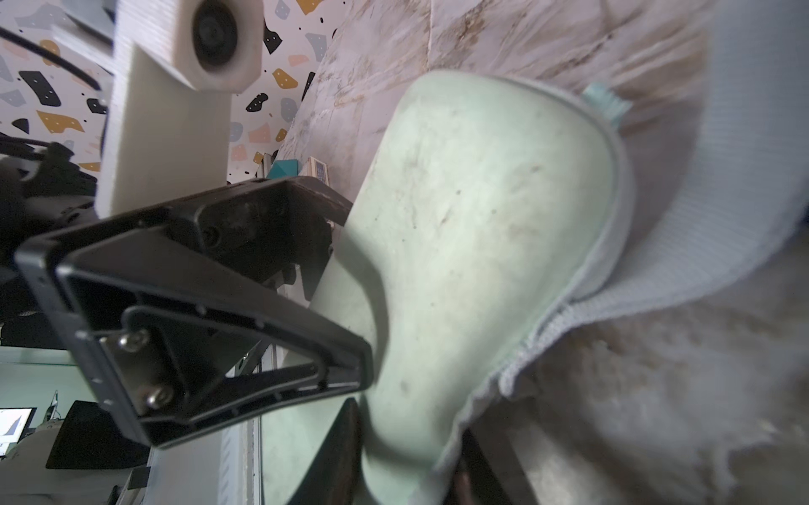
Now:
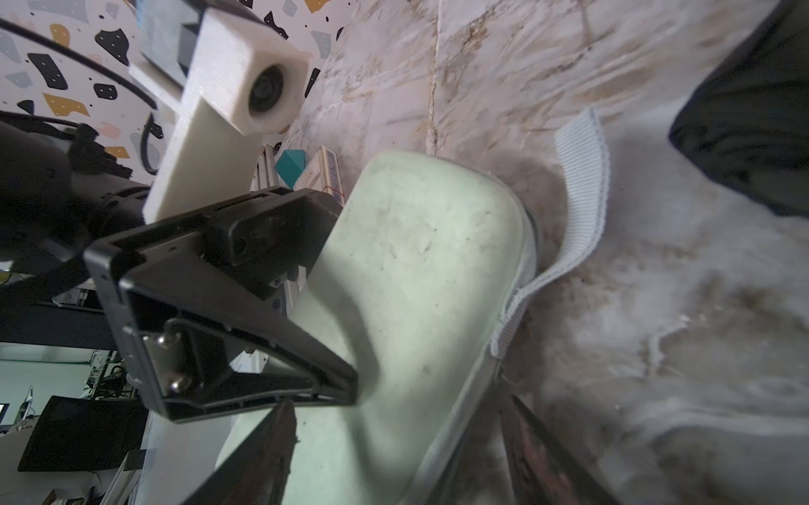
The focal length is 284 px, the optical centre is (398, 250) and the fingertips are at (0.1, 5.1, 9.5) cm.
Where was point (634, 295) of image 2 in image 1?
[686, 378]
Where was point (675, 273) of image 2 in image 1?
[749, 355]
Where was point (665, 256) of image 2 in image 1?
[731, 328]
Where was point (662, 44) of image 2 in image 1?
[713, 24]
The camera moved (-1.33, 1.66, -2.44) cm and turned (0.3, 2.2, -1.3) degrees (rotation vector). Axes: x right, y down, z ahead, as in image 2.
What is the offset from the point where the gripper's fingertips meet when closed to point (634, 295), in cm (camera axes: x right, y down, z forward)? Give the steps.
In image 1: (686, 378)
Lens distortion: small
With the camera's turn undone = (686, 378) rotated by (-0.3, -2.2, 1.3) degrees = (662, 381)
Disparity in y = 381 - 295 = 86 px
Pixels from centre = 381 - 250 = 131 px
Depth = (focal length * move down - pixels from centre * move ahead) / disparity = (284 * 1.66 - 131 * (-2.44)) / 86 = (471.44 - (-319.64)) / 86 = 791.08 / 86 = 9.2 cm
Right of the camera = (x - centre x) * depth / focal length = (634 - 398) * 9.2 / 284 = 7.6 cm
Down from the camera = (y - centre y) * depth / focal length = (295 - 250) * 9.2 / 284 = 1.5 cm
Offset = (right, down, depth) - fingertips = (7.6, 1.5, 9.2) - (0.1, 5.1, 9.5) = (7.5, -3.6, -0.3) cm
Would the fingertips close on that exact spot? no
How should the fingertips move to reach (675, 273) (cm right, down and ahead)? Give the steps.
In image 1: (749, 355)
Lens distortion: small
With the camera's turn undone = (749, 355) rotated by (-0.3, -2.2, 1.3) degrees = (721, 359)
Disparity in y = 359 - 273 = 86 px
Pixels from centre = 359 - 250 = 109 px
Depth = (focal length * move down - pixels from centre * move ahead) / disparity = (284 * 1.66 - 109 * (-2.44)) / 86 = (471.44 - (-265.96)) / 86 = 737.4 / 86 = 8.6 cm
Right of the camera = (x - centre x) * depth / focal length = (675 - 398) * 8.6 / 284 = 8.4 cm
Down from the camera = (y - centre y) * depth / focal length = (273 - 250) * 8.6 / 284 = 0.7 cm
Offset = (right, down, depth) - fingertips = (8.4, 0.7, 8.6) - (0.1, 5.1, 9.5) = (8.3, -4.4, -0.9) cm
Would the fingertips close on that exact spot? no
